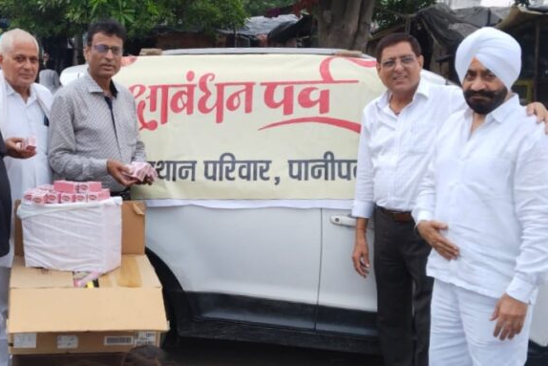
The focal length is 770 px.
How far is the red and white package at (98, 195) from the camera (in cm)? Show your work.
Edges: (87, 197), (110, 192)
Physical span: about 10.6 cm
Apparent span = sqrt((110 - 87)^2 + (197 - 192)^2) = 24 px
Depth = focal length * physical span / apparent span = 770 * 10.6 / 24 = 340.1 cm
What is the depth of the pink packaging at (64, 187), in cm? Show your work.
Edges: (53, 185), (76, 187)
Physical span: about 10.6 cm
Apparent span = sqrt((76 - 53)^2 + (187 - 185)^2) = 23 px
Depth = focal length * physical span / apparent span = 770 * 10.6 / 23 = 354.9 cm
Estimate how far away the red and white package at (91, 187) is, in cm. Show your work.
Edges: (76, 187), (102, 186)
Physical span: about 11.7 cm
Apparent span = sqrt((102 - 76)^2 + (187 - 186)^2) = 26 px
Depth = focal length * physical span / apparent span = 770 * 11.7 / 26 = 346.5 cm
